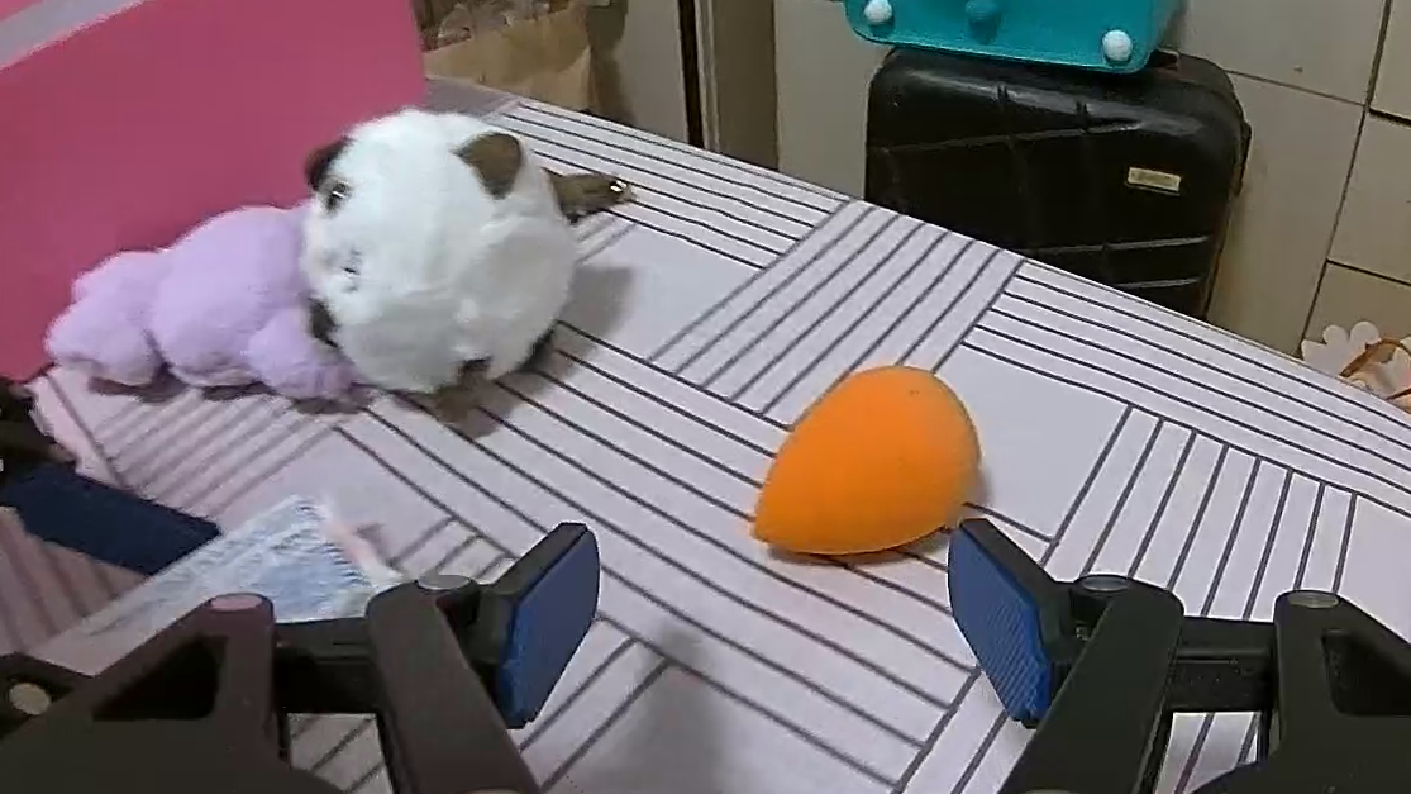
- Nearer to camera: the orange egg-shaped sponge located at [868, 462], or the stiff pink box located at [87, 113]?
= orange egg-shaped sponge
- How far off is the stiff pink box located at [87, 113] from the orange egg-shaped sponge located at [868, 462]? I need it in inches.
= 11.0
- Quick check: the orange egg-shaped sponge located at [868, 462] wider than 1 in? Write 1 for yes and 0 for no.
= 1
